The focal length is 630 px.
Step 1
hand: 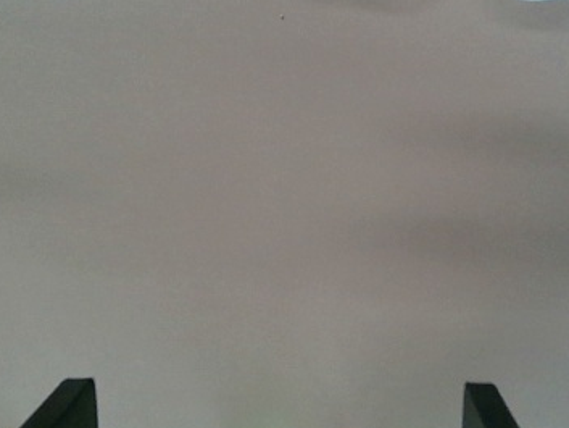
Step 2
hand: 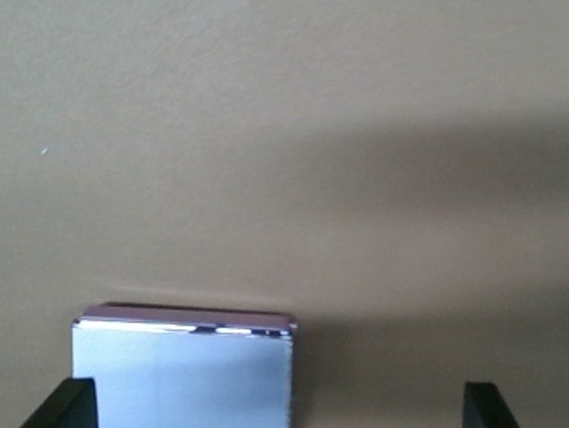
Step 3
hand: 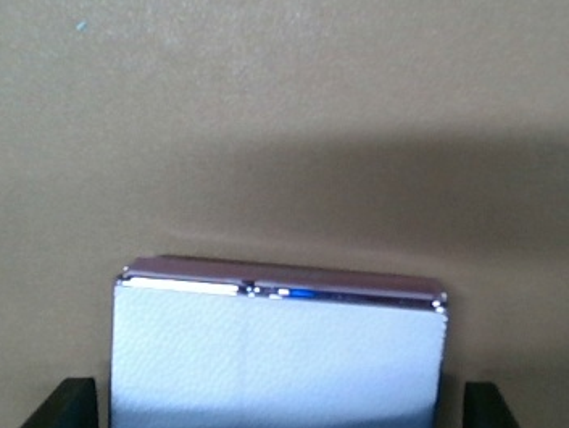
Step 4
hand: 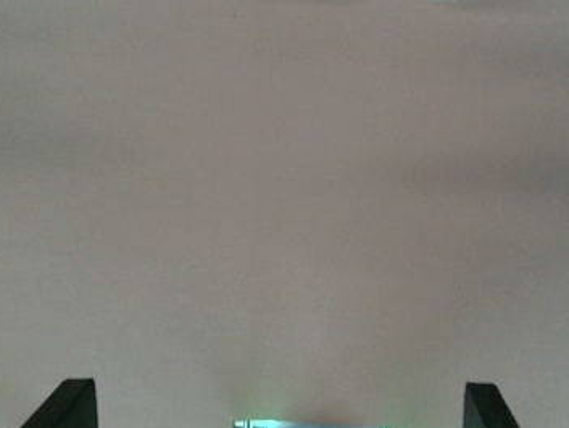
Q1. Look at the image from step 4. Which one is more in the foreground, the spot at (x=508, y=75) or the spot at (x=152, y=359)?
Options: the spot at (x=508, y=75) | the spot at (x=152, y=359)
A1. the spot at (x=508, y=75)

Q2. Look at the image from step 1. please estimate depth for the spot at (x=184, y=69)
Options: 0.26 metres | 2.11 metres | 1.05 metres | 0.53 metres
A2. 0.53 metres

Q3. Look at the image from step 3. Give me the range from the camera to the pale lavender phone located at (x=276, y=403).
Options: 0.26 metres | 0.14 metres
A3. 0.14 metres

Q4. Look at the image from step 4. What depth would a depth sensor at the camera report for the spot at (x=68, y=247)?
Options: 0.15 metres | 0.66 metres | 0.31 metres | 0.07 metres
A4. 0.66 metres

